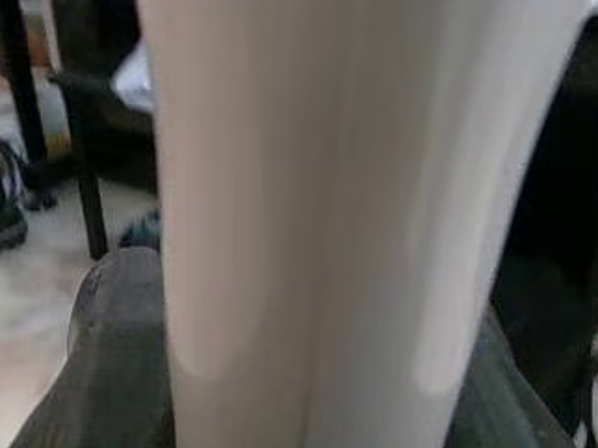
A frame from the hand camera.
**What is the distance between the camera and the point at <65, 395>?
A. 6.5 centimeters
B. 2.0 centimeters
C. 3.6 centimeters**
A

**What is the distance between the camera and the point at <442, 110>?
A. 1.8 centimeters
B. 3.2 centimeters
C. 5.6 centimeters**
C

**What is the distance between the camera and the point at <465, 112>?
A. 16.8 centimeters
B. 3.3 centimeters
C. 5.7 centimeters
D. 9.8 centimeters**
C

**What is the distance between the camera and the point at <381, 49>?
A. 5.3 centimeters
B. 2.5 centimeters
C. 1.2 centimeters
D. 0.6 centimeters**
A

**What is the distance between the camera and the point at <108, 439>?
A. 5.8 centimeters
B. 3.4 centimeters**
A

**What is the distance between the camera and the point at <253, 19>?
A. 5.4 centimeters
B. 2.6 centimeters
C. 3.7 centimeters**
A

